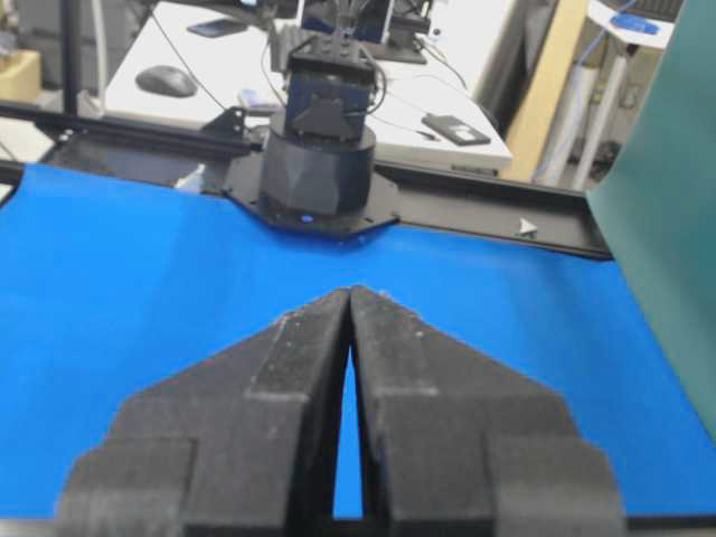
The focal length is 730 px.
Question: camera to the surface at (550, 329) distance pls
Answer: 698 millimeters or so.

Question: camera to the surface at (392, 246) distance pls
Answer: 780 millimeters or so.

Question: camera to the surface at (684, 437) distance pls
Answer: 594 millimeters or so.

